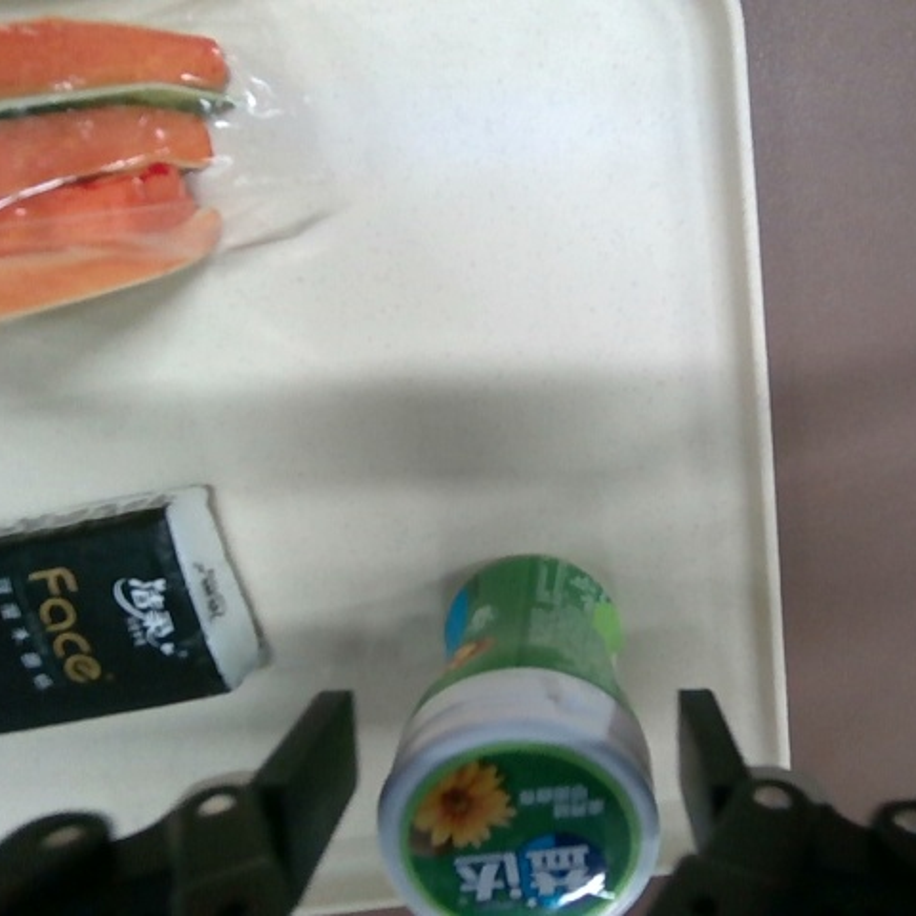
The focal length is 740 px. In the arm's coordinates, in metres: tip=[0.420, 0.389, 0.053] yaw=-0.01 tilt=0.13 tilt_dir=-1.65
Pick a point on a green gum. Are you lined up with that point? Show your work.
Green gum: pixel (523, 766)
Going straight down, the gripper lands at: (521, 711)
Error right in the picture ≈ 0.002 m
Error up in the picture ≈ 0.003 m
Picture right, in the arm's axes = (cos(yaw), sin(yaw)) = (cos(-0.01), sin(-0.01)) = (1.000, -0.010)
Picture up, in the arm's axes = (-sin(yaw), cos(yaw)) = (0.010, 1.000)
Move = error right · picture right + error up · picture up = 0.002 · (1.000, -0.010) + 0.003 · (0.010, 1.000) = (0.002, 0.003) m
Target = tip + move = (0.420, 0.389) + (0.002, 0.003) = (0.422, 0.392) m
Length of the move = √(0.002² + 0.003²) = 0.004 m
Lined up (within 0.02 m)? 0.004 < 0.02, so yes
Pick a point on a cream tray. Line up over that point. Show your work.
Cream tray: pixel (523, 306)
Going straight down, the gripper lands at: (521, 711)
Error right in the picture ≈ -0.001 m
Error up in the picture ≈ 0.081 m
Picture right, in the arm's axes = (cos(yaw), sin(yaw)) = (cos(-0.01), sin(-0.01)) = (1.000, -0.010)
Picture up, in the arm's axes = (-sin(yaw), cos(yaw)) = (0.010, 1.000)
Move = error right · picture right + error up · picture up = -0.001 · (1.000, -0.010) + 0.081 · (0.010, 1.000) = (0.000, 0.081) m
Target = tip + move = (0.420, 0.389) + (0.000, 0.081) = (0.420, 0.470) m
Length of the move = √(0.000² + 0.081²) = 0.081 m
Lined up already (within 0.02 m)? 0.081 ≥ 0.02, so no
